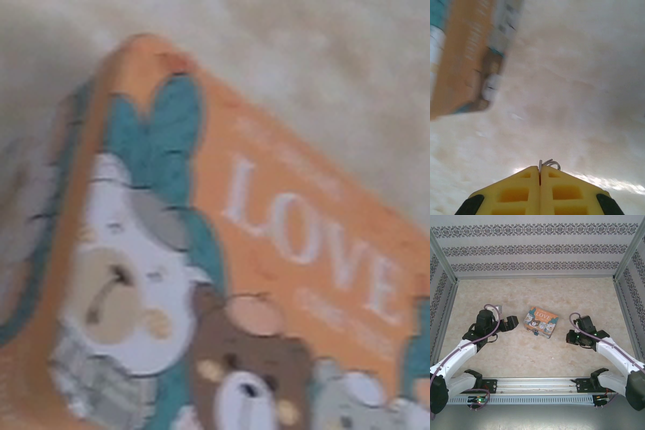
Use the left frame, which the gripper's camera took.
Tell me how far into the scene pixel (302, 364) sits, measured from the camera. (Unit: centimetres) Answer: Approx. 25.8 centimetres.
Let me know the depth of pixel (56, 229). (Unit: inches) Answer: Approx. 9.0 inches.
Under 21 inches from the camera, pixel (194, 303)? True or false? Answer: True.
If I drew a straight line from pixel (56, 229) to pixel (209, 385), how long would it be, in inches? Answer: Approx. 2.3 inches.
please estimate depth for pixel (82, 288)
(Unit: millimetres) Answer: Approx. 209 millimetres.
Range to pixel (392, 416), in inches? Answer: Approx. 11.0 inches.
